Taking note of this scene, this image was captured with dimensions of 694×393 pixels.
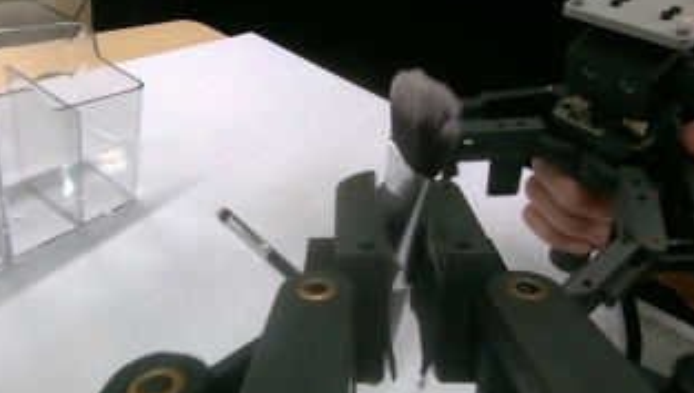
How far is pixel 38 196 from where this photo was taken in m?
0.248

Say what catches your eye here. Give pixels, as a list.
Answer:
- makeup brush (424, 127)

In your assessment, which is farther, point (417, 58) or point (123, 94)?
point (417, 58)

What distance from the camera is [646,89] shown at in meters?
0.199

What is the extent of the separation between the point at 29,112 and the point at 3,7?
153.1cm

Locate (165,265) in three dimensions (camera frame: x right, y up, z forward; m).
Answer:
(-0.107, -0.040, 0.285)

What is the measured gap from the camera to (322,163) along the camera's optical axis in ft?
1.384

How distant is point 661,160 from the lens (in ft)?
0.705

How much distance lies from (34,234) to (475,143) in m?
0.239

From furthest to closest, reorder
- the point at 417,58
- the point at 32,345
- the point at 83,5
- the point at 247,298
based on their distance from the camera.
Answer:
the point at 83,5, the point at 417,58, the point at 247,298, the point at 32,345

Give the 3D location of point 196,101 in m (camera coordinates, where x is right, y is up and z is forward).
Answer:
(-0.140, 0.088, 0.443)

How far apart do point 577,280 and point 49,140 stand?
0.805 feet

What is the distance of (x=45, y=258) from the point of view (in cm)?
26.5

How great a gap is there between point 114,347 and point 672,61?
283 mm

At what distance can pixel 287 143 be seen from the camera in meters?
0.431

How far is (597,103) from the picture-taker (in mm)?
225

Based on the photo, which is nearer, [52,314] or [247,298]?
[52,314]

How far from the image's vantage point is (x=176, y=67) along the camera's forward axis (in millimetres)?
484
